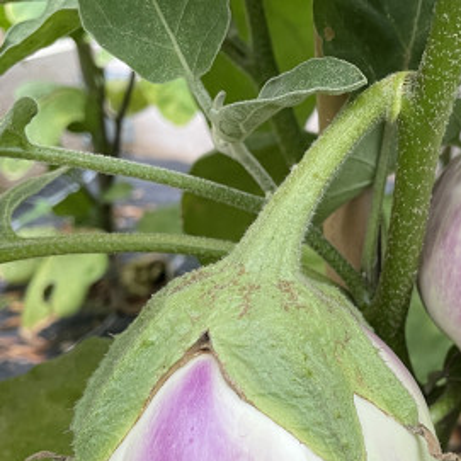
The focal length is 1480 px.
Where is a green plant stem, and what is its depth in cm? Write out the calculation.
Pixel: (313, 181)
Opposite edges: (247, 267), (395, 73)
Size in the image = √((395 − 247)² + (267 − 73)²) = 244 px
Physical size ≈ 6.7 cm
Depth = focal length × physical size ÷ size in the image = 1480 × 6.7 ÷ 244 = 40.6 cm
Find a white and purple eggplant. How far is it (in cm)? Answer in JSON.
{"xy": [259, 444], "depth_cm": 37.3}
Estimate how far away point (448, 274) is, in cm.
43.9
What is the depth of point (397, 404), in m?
0.396
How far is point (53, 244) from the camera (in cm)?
45.2
